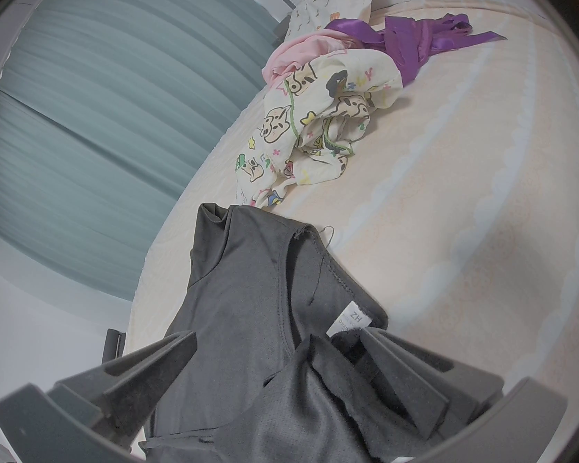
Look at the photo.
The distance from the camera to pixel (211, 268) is 26.8 centimeters.
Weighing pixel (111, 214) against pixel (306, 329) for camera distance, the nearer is pixel (306, 329).
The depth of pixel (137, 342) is 46.4 centimeters.
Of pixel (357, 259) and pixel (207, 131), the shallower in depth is pixel (357, 259).
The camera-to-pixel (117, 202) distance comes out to 119.5 centimeters.
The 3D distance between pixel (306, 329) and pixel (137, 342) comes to 76.2 centimeters.
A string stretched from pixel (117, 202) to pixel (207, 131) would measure 104.5 centimeters.
